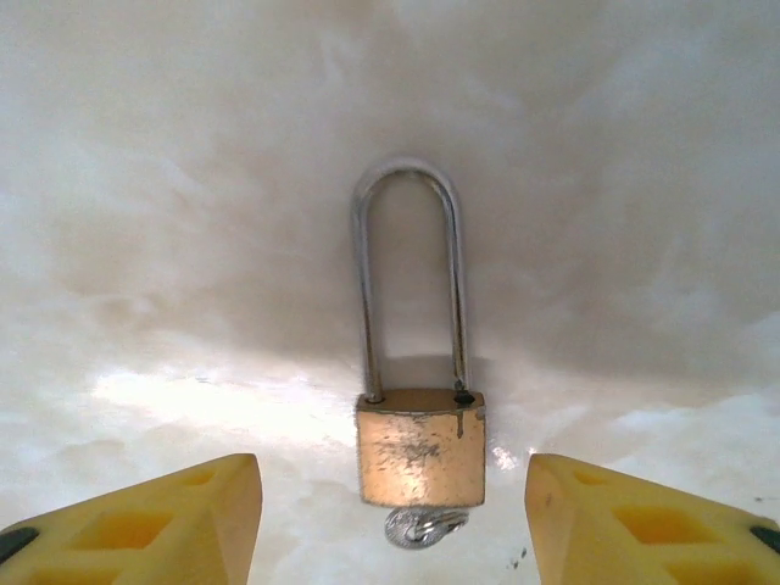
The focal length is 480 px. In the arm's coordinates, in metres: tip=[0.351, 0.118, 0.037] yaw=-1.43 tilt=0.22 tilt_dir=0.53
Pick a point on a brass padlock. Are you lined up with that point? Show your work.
Brass padlock: pixel (421, 435)
Where the gripper would land: (398, 436)
Offset right in the image ≈ 0.005 m
Offset up in the image ≈ 0.000 m
Image right, in the arm's axes = (cos(yaw), sin(yaw)) = (cos(-1.43), sin(-1.43)) = (0.140, -0.990)
Image up, in the arm's axes = (-sin(yaw), cos(yaw)) = (0.990, 0.140)
Move = offset right × image right + offset up × image up = 0.005 × (0.140, -0.990) + 0.000 × (0.990, 0.140) = (0.001, -0.005) m
Goal = tip + move = (0.351, 0.118) + (0.001, -0.005) = (0.352, 0.113) m
Distance to move = √(0.001² + (-0.005)²) = 0.005 m
Lined up (within 0.02 m)? 0.005 < 0.02, so yes
